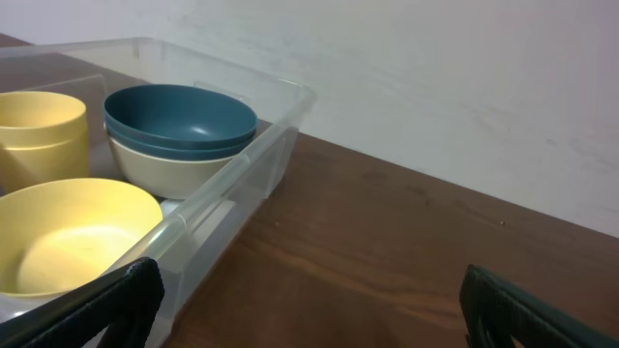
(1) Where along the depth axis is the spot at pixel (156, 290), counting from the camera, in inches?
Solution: Roughly 3.5 inches.
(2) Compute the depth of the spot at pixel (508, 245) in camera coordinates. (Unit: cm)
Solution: Roughly 46.6 centimeters from the viewpoint.
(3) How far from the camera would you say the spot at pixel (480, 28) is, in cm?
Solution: 48.2 centimeters, roughly.
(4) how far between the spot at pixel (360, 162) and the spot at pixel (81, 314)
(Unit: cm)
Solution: I'd say 54.6 centimeters.
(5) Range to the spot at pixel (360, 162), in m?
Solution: That's 0.587 meters.
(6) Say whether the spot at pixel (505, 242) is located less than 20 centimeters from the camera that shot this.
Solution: nope
